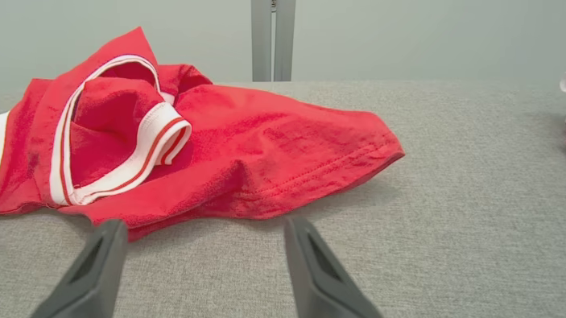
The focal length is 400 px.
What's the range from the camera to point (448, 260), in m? Point (448, 260) sits about 0.239 m away.
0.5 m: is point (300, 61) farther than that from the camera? yes
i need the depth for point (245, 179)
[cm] Roughly 23.9 cm from the viewpoint.
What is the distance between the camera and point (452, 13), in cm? I'd say 75.1 cm.
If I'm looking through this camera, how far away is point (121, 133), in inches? That's 10.4 in.
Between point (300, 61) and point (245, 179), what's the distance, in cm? Around 58.5 cm.
